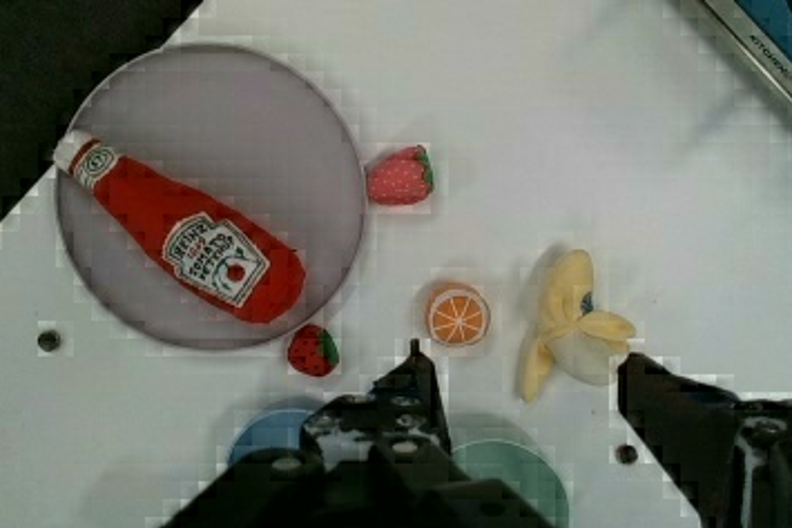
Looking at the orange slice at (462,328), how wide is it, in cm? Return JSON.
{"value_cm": 5.0}
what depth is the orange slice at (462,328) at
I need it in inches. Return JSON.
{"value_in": 21.6}
